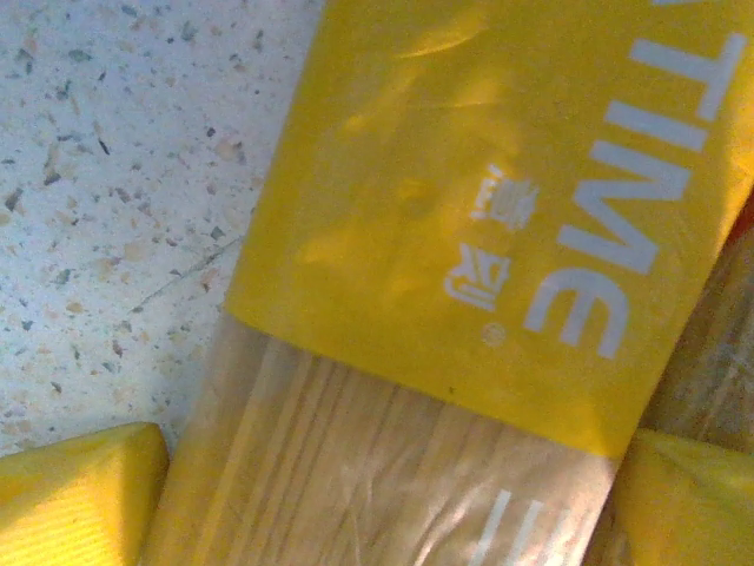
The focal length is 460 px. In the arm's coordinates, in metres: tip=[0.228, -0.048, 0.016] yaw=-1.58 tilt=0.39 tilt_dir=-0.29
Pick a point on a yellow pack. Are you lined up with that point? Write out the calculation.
Yellow pack: pixel (509, 183)
Where the gripper would land: (383, 450)
Gap right in the image ~ 0.019 m
Gap up in the image ~ 0.052 m
Image right, in the arm's axes = (cos(yaw), sin(yaw)) = (cos(-1.58), sin(-1.58)) = (-0.009, -1.000)
Image up, in the arm's axes = (-sin(yaw), cos(yaw)) = (1.000, -0.009)
Move = gap right * image right + gap up * image up = 0.019 * (-0.009, -1.000) + 0.052 * (1.000, -0.009) = (0.052, -0.019) m
Target = tip + move = (0.228, -0.048) + (0.052, -0.019) = (0.280, -0.067) m
Length of the move = sqrt(0.052**2 + (-0.019)**2) = 0.055 m
Lined up (within 0.02 m)? 0.055 >= 0.02, so no
